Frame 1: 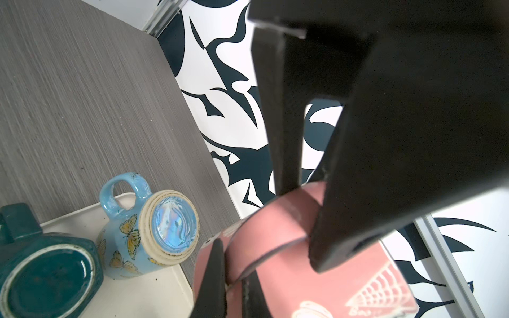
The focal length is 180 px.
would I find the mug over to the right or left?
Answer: left
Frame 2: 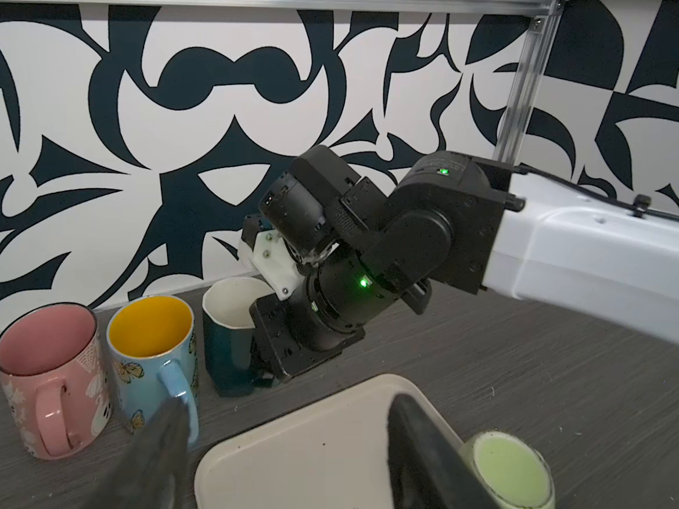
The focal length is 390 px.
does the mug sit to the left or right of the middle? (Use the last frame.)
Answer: left
